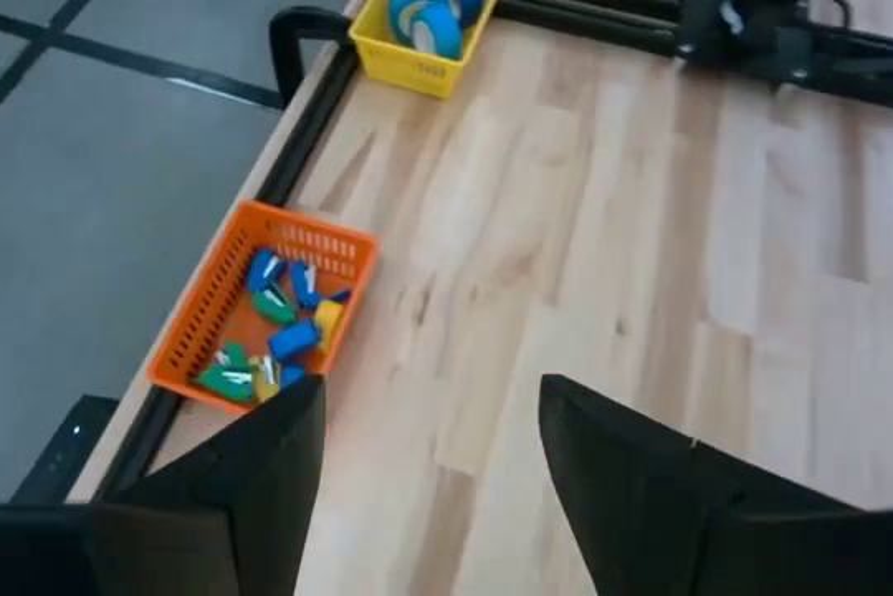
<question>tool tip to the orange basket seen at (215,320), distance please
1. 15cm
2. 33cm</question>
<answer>2. 33cm</answer>
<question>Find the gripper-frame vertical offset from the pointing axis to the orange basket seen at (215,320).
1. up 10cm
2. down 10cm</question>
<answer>2. down 10cm</answer>
